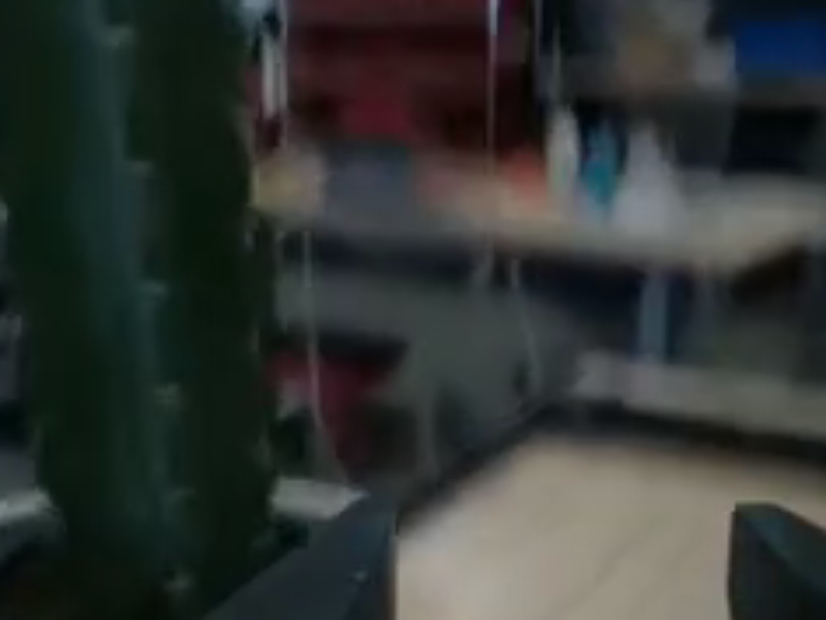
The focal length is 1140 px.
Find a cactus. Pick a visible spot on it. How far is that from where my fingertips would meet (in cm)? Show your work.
Where the fingertips would meet: pixel (567, 567), depth: about 11.0 cm
Cactus: pixel (110, 40), depth: about 26.8 cm
Forward = object depth - fingertip depth = 26.8 - 11.0 = 15.8 cm
Right of the fingertips: about -9.4 cm
Down from the fingertips: about -9.7 cm
Straight-line distance = sqrt(forward^2 + right^2 + down^2) = sqrt(15.8^2 + (-9.4)^2 + (-9.7)^2) = 20.8 cm
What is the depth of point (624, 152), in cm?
252.7
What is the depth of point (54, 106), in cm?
27.5
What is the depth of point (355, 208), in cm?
248.8
